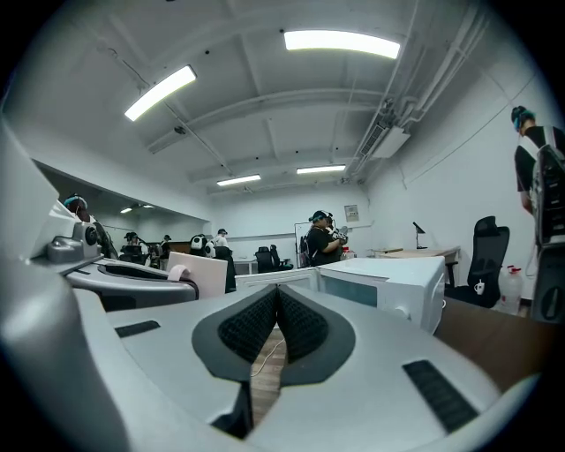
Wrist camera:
[request] Tell me which of point 251,159 and point 177,237 sits nearer to the lens. Format: JSON
[reply] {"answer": "point 251,159"}
[request] Tell me the distance from the viewpoint to point 307,274. I need it in meters. Format: JSON
[reply] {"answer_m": 0.6}
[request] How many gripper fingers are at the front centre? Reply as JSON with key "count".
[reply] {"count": 2}
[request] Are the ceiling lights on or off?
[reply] on
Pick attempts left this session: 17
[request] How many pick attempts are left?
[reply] 17 attempts
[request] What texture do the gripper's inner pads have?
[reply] black, bumpy grid texture
